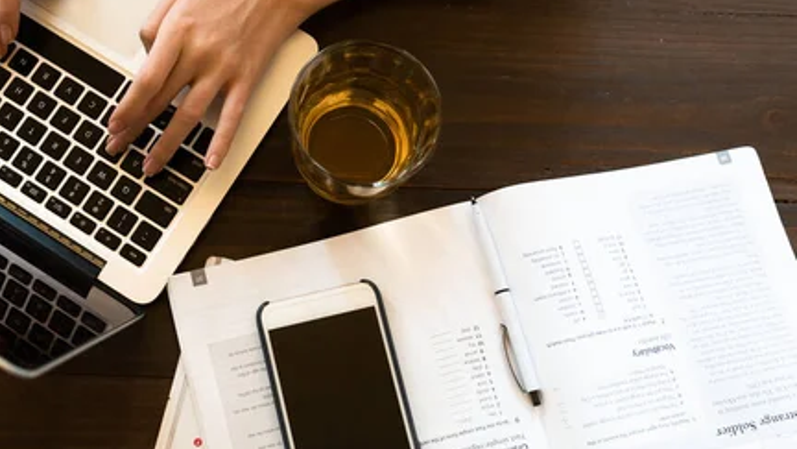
open gripper how much for the pen seen at column 508, row 313? In millimetres, please.
about 11 millimeters

Compute the depth of the laptop keyboard seen at column 13, row 109 in camera coordinates. In millimetres, please.
about 884 millimeters

Kindly provide the distance between the smartphone seen at column 345, row 418 and the keyboard key seen at column 69, row 56. In millimetres, please.
about 308 millimeters

